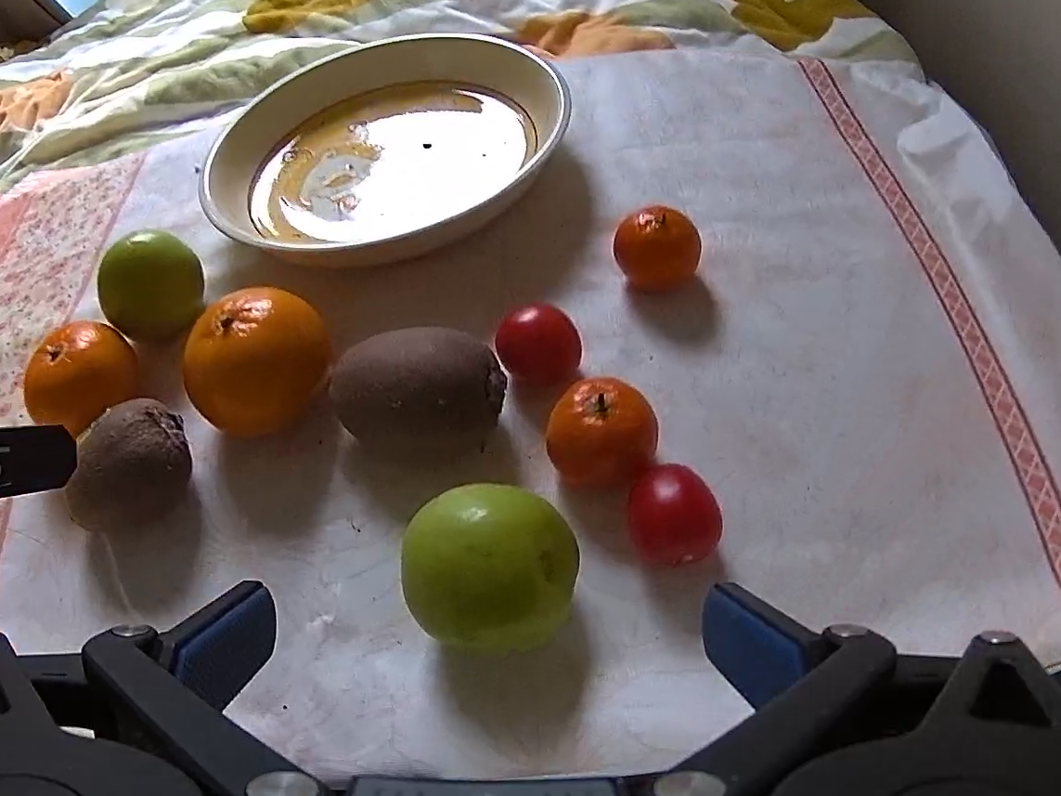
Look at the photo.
the white bowl depth (from camera):
14.6in
the green apple seen at (485, 552) physical width:
2.0in
farther from lens, the kiwi seen at (414, 393) or the green apple seen at (485, 552):
the kiwi
